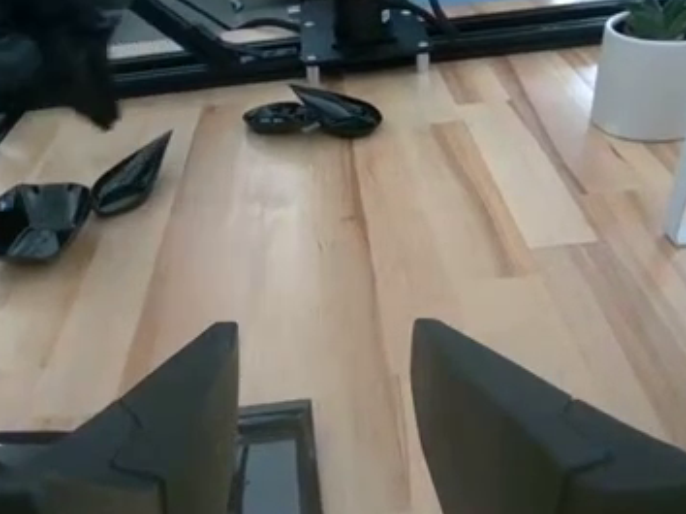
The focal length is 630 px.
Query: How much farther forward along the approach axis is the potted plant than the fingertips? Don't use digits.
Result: Fourteen inches
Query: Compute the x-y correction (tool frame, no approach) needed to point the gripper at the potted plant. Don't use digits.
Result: Ten inches right, one inch up
